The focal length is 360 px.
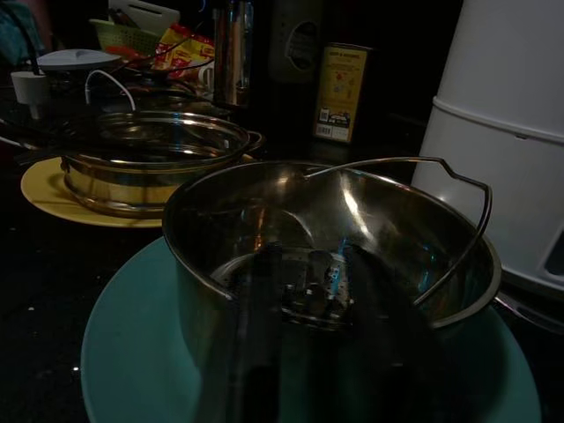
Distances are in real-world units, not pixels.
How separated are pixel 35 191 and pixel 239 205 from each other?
7.15 inches

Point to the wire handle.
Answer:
(398, 159)

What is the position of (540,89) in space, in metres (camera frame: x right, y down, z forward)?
(0.165, -0.073, 0.226)

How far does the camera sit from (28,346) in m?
0.167

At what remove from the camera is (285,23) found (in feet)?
1.584

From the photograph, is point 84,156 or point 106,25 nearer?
point 84,156

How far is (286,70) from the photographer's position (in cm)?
50.8

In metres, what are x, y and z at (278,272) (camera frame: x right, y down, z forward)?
(-0.001, 0.017, 0.092)

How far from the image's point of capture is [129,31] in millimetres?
1024

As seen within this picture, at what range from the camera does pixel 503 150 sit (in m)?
0.247

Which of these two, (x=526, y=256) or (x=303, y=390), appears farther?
(x=526, y=256)

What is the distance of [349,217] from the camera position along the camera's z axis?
22.2 centimetres

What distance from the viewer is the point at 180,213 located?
0.548 feet

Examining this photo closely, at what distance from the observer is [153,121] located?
1.212 ft

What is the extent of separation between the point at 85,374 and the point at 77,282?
0.089 m

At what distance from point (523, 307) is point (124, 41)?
115.4cm

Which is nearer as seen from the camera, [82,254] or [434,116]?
[82,254]

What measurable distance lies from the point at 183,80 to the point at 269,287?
777mm
